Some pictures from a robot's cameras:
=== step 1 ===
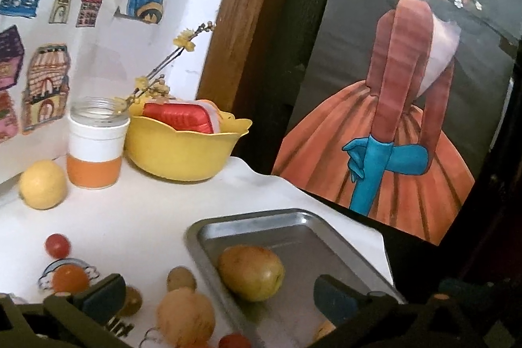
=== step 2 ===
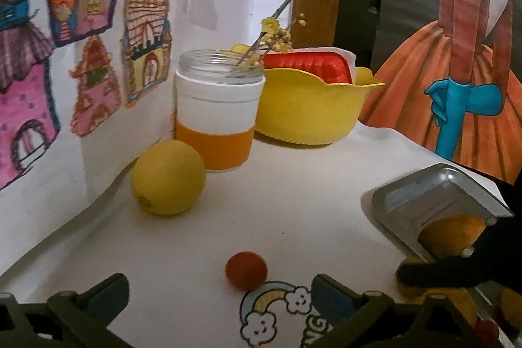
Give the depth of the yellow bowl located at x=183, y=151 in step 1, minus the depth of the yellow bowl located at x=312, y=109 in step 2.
3.8 inches.

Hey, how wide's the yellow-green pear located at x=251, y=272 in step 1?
2.5 inches.

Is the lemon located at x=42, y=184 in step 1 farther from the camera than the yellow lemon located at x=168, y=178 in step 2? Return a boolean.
True

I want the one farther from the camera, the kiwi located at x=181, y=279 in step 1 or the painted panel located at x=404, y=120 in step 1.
The painted panel.

